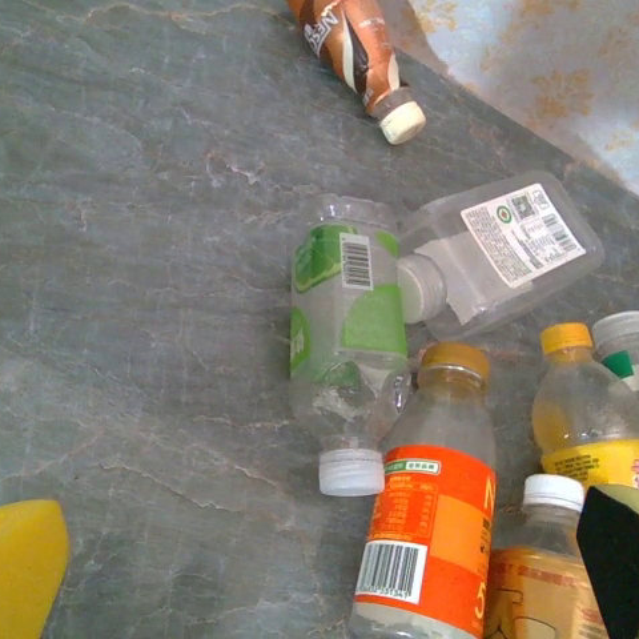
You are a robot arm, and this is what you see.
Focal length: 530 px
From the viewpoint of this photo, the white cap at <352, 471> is 25 cm away.
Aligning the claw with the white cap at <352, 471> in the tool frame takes 1 cm to the right and 10 cm down.
